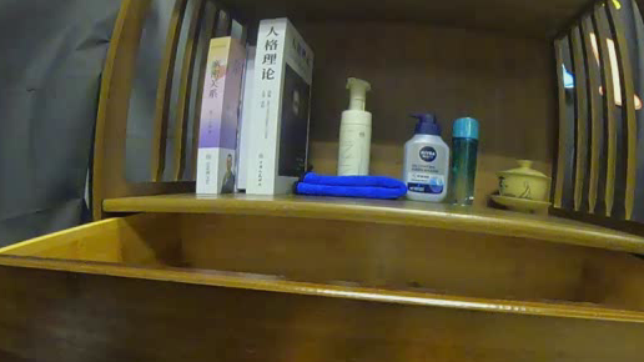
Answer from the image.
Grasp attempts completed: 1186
Prompt: Could you estimate how far the folded blue cloth seen at <351, 185> is from the camera?
Response: about 0.489m

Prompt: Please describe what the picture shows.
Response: The picture shows a wooden shelf holding upright books, a folded blue cloth, several bottles and a lidded cup on a saucer, above an open wooden compartment.

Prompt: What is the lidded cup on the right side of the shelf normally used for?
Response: Drinking or brewing tea

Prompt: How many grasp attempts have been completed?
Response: 1186 grasp attempts

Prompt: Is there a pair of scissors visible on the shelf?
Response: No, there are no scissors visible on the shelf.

